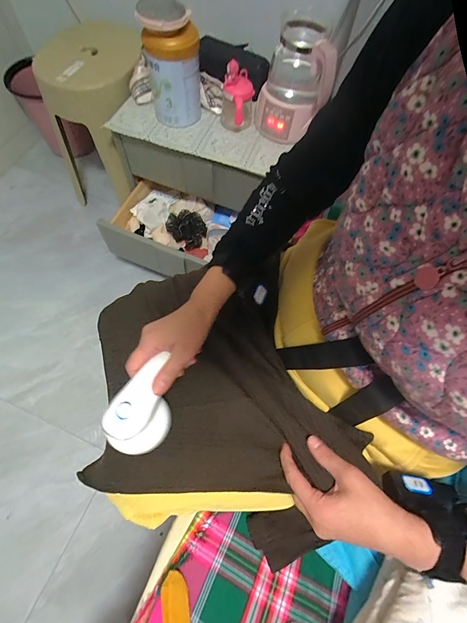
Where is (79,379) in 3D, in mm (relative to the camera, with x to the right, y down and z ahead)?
(-504, 222, 1034)

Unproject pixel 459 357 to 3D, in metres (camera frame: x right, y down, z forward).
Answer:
(0.151, 0.031, 0.210)

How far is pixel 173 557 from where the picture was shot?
43.9 cm

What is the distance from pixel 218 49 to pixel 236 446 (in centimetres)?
93.4

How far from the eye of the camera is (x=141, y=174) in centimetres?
103.5

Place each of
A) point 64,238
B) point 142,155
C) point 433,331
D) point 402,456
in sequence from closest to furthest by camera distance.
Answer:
point 433,331, point 402,456, point 142,155, point 64,238

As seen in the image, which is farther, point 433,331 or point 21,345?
point 21,345

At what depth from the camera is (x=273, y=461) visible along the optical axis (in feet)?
1.229

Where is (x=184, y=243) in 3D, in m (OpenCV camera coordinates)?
(-0.158, -0.217, 1.005)

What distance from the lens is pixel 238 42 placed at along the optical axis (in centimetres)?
80.7

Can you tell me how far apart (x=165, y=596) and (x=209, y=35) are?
3.549 ft

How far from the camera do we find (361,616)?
0.365 metres

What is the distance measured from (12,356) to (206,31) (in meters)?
1.124

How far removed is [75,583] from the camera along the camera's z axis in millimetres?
814

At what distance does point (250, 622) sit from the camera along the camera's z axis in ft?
1.330

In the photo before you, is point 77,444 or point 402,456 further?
point 77,444

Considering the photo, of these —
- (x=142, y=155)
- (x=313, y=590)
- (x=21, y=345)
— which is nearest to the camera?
(x=313, y=590)

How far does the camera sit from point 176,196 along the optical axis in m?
1.091

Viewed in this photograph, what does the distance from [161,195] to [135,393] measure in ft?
2.885

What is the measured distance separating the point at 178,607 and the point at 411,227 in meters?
0.517

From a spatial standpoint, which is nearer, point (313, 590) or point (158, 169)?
point (313, 590)

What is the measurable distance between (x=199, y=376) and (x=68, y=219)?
46.76 inches

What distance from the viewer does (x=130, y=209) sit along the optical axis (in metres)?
1.023
